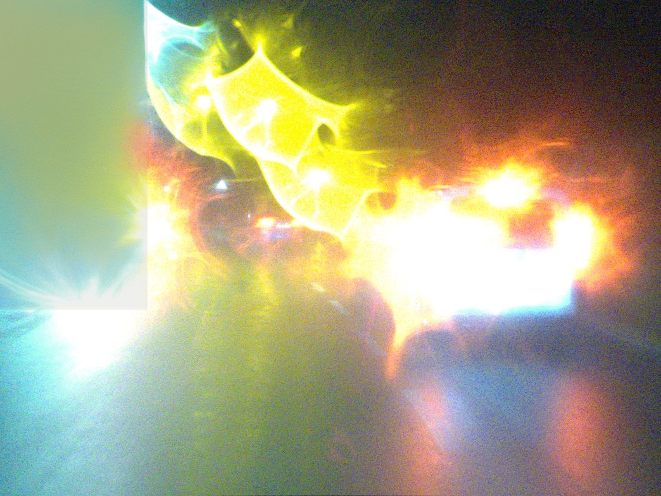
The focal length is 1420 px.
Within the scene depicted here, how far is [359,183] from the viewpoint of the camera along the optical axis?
1439cm

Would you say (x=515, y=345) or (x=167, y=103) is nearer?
(x=515, y=345)

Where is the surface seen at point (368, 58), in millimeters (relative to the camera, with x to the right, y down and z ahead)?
(1678, -8406, 63112)

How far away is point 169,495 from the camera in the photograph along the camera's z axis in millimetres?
7700

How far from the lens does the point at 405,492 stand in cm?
793

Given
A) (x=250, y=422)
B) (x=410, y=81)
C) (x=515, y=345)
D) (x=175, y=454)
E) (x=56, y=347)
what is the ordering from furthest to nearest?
1. (x=410, y=81)
2. (x=56, y=347)
3. (x=515, y=345)
4. (x=250, y=422)
5. (x=175, y=454)

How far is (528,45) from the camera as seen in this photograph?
4400 centimetres

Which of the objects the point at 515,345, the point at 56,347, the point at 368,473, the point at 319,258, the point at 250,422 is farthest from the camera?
the point at 56,347

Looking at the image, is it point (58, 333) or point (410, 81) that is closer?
point (58, 333)

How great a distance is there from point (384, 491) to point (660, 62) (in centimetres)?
2776

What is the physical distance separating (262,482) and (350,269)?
653cm

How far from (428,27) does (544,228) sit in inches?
1907

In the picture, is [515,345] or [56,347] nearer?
[515,345]

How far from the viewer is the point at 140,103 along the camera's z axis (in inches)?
2133

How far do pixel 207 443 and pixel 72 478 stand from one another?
1284mm

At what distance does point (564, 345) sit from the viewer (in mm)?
14494

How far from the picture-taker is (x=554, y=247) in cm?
1454

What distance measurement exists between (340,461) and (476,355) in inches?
221

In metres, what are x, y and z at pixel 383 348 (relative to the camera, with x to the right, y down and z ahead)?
(0.61, 1.15, 16.30)

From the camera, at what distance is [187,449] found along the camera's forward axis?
9.17 m

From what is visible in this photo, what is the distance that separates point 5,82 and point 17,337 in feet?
12.9

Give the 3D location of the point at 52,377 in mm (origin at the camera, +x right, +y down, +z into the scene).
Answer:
(-2557, 1183, 13000)

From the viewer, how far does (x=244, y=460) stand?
8729mm
